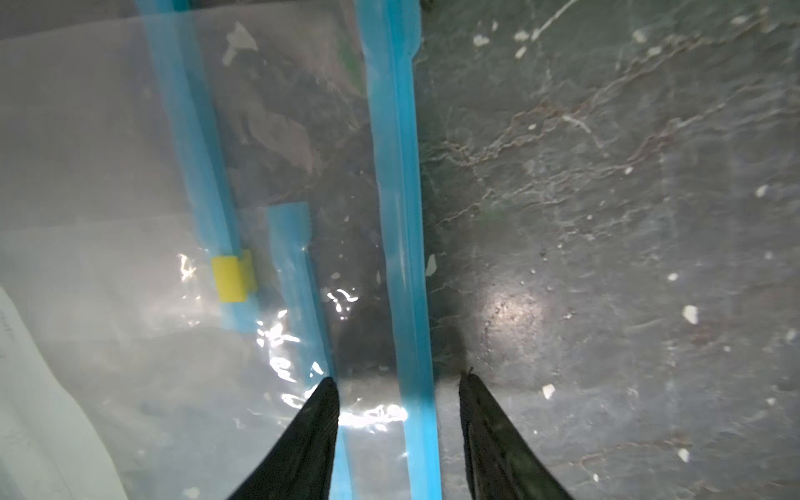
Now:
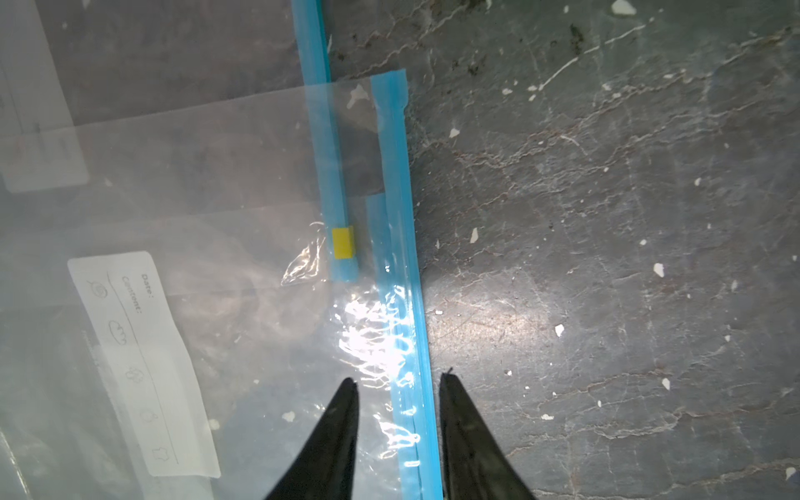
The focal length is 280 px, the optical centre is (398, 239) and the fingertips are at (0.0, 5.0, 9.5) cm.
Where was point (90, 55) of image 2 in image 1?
out of view
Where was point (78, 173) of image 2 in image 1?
out of view
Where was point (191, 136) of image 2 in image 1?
out of view
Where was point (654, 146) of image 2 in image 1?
[704, 135]
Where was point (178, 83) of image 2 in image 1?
out of view
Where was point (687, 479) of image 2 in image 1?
out of view
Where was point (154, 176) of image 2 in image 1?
out of view
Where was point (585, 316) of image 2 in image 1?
[584, 374]
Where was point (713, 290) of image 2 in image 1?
[761, 341]
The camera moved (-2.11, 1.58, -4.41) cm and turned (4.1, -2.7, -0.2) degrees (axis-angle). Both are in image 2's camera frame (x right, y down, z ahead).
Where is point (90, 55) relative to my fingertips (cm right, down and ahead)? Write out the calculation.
In image 1: out of view, so can't triangulate
Depth: about 13.2 cm
Right of the camera: about -14.6 cm
Down from the camera: about -8.1 cm
Offset = (right, down, depth) - fingertips = (-14.6, -8.1, 13.2) - (0.0, 5.0, 9.5) = (-14.6, -13.1, 3.7) cm
Between the fingers? no
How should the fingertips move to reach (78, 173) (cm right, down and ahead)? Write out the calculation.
In image 1: out of view, so can't triangulate
Depth: about 14.4 cm
Right of the camera: about -16.5 cm
Down from the camera: about -3.2 cm
Offset = (right, down, depth) - fingertips = (-16.5, -3.2, 14.4) - (0.0, 5.0, 9.5) = (-16.5, -8.2, 4.9) cm
Between the fingers? no
